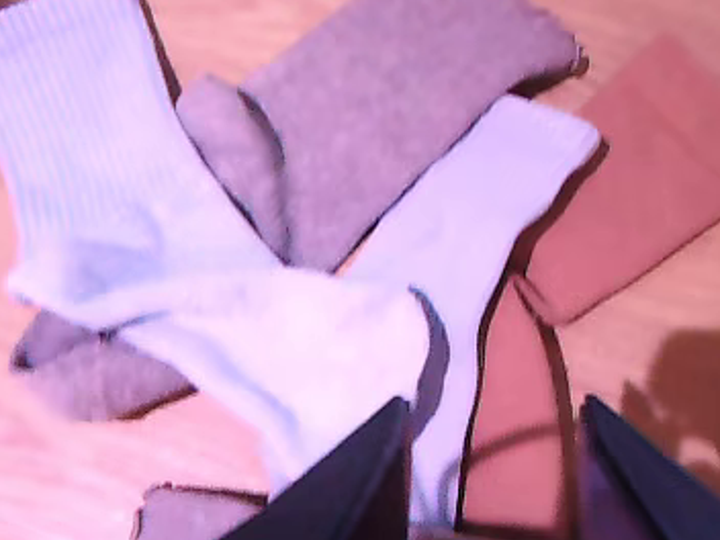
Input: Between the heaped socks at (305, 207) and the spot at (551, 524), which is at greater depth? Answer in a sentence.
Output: Out of the heaped socks at (305, 207) and the spot at (551, 524), the one further from the camera is the heaped socks at (305, 207).
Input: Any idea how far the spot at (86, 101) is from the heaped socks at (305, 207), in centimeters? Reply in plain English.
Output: Straight-line distance, the spot at (86, 101) to the heaped socks at (305, 207): 9.2 cm.
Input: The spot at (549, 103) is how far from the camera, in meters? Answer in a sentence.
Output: The spot at (549, 103) appears at a camera distance of 0.360 m.
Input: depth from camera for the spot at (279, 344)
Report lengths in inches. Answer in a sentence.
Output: Measured from the camera, the spot at (279, 344) is 12.3 in away.
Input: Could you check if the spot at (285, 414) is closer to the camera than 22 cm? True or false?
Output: False
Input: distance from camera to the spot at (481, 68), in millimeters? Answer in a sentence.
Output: The z-distance from the camera to the spot at (481, 68) is 351 mm.
